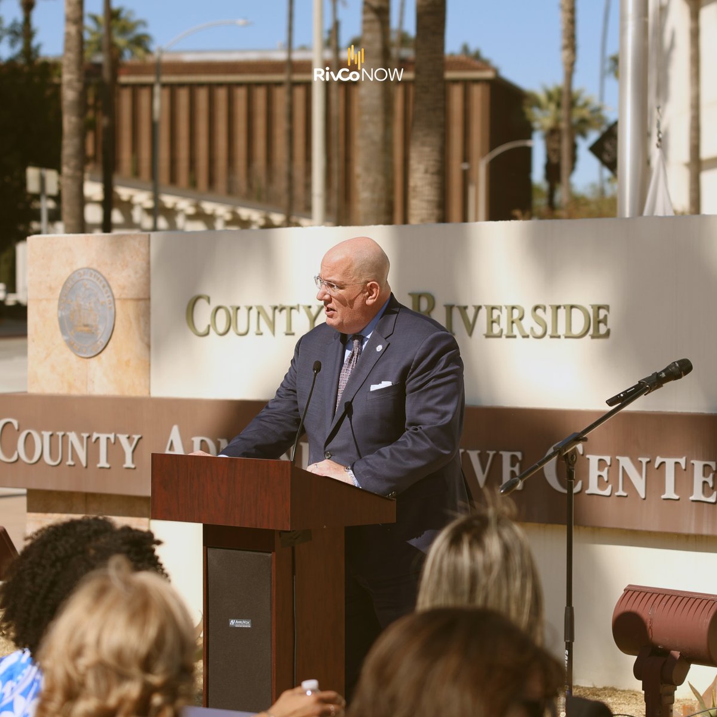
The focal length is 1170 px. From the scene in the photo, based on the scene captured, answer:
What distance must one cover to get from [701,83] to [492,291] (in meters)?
16.7

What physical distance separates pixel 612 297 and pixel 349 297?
211 centimetres

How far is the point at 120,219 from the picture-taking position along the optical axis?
38031 millimetres

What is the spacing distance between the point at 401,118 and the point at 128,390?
42.8m

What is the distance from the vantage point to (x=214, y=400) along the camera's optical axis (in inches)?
274

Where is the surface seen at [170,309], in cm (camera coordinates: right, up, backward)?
(-116, 30, -721)

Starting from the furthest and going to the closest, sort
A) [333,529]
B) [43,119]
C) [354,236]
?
[43,119]
[354,236]
[333,529]

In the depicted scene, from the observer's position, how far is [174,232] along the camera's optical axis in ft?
23.9

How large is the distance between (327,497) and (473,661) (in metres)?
1.97

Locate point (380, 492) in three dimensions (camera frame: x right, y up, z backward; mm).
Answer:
(78, -465, -4062)

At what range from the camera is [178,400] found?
7.05 m

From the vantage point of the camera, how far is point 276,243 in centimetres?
686

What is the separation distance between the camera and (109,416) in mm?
7242

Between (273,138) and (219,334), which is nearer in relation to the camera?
(219,334)

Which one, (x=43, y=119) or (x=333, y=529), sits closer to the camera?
(x=333, y=529)

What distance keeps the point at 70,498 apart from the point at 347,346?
11.8 ft

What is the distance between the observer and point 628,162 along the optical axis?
764 cm

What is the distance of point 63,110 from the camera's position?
19859 mm

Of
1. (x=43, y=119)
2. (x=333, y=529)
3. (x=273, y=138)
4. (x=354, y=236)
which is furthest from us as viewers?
(x=273, y=138)

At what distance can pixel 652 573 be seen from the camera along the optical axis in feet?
19.5

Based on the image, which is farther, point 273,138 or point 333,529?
point 273,138

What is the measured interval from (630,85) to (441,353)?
4069 millimetres

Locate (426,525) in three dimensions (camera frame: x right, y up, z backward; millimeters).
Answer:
(252, -614, -4305)
